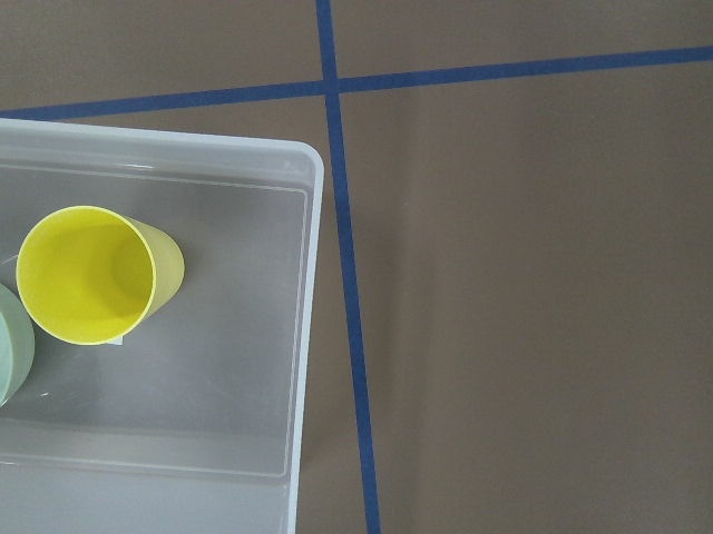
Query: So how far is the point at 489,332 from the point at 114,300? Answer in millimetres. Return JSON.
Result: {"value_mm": 261}
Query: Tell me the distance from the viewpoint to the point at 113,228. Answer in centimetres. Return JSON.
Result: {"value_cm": 33.8}
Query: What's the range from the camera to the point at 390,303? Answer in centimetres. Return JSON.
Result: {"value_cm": 36.9}
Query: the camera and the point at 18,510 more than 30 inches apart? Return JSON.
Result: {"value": false}
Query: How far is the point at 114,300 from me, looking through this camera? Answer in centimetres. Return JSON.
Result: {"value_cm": 35.0}
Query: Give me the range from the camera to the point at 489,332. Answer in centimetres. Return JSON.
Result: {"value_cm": 37.1}
